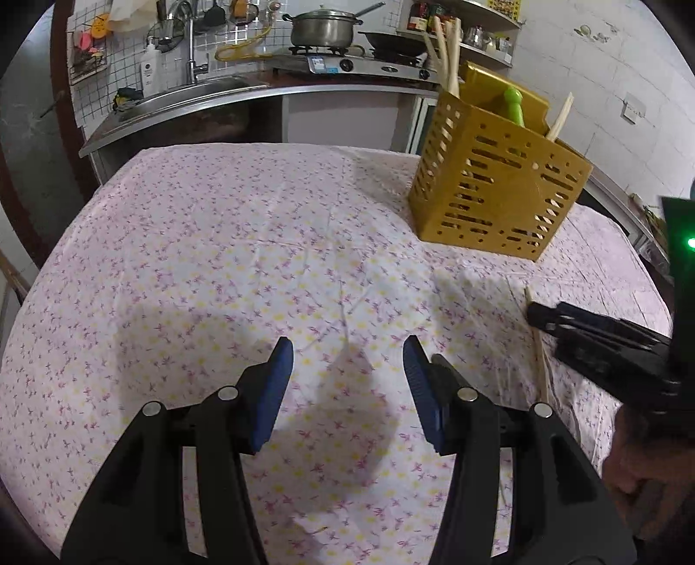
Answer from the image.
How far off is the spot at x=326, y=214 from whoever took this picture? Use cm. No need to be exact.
24 cm
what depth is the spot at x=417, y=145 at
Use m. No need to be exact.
1.15 m
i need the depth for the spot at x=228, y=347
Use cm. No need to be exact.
15 cm
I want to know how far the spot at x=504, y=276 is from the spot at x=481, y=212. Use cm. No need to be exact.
6 cm
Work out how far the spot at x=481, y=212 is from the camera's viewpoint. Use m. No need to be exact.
0.21 m
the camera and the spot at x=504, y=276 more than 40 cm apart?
no
